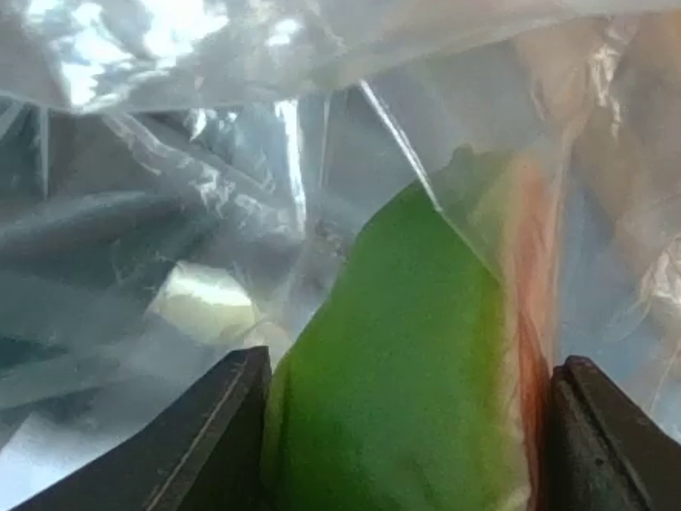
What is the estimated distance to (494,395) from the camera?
0.392ft

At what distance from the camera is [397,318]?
12.8cm

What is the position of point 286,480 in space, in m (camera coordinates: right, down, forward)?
(-0.006, 0.028, 0.126)

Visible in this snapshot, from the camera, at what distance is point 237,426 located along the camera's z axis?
0.12m

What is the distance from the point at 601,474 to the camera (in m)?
0.10

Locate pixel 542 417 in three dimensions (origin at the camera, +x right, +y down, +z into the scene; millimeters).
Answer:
(27, 22, 133)

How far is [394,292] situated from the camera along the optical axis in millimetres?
130

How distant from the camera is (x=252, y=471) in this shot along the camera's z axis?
5.08 inches

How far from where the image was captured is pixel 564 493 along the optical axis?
0.12 metres

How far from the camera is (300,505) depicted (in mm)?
122

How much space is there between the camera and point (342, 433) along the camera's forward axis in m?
0.12
